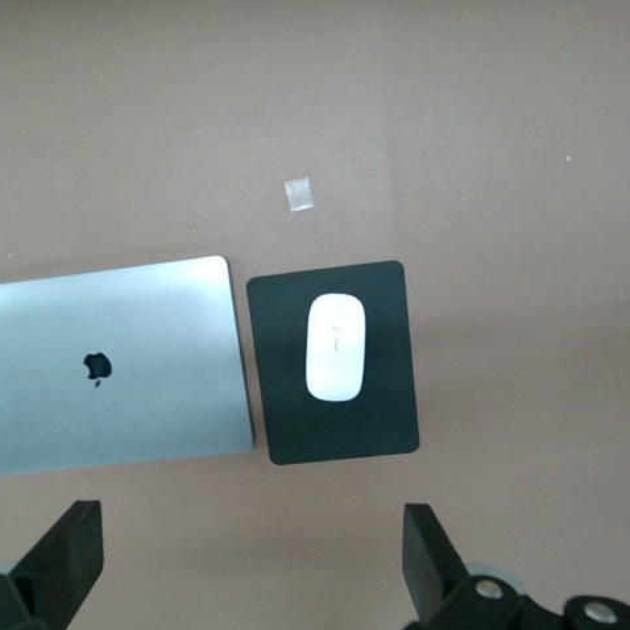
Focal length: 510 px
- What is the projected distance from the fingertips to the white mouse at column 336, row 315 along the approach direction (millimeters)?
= 367
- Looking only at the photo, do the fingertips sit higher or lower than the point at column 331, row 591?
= higher
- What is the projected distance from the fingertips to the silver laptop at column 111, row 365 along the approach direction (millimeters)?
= 385
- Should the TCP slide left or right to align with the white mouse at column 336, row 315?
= right
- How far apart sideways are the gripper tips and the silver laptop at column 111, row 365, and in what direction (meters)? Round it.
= 0.18 left
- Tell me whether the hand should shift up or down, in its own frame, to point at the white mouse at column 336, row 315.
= up
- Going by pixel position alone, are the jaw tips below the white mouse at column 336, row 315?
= yes
